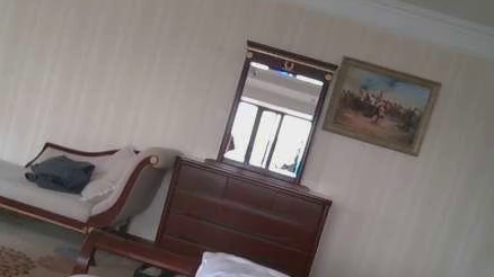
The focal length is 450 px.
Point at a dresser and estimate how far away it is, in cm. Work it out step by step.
Pixel: (222, 207)
Edge pixels: (167, 199), (318, 242)
Size in the image = √((318 - 167)² + (242 - 199)²) = 157 px
True size ≈ 113.6 cm
Depth = focal length · true size / size in the image = 450 · 113.6 / 157 = 325.6 cm
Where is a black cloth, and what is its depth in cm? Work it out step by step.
Pixel: (60, 173)
Edge pixels: (31, 165), (88, 181)
Size in the image = √((88 - 31)² + (181 - 165)²) = 59 px
True size ≈ 41.7 cm
Depth = focal length · true size / size in the image = 450 · 41.7 / 59 = 318.1 cm
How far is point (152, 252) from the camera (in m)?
1.779
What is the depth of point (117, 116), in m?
3.644
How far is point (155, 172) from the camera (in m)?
3.206
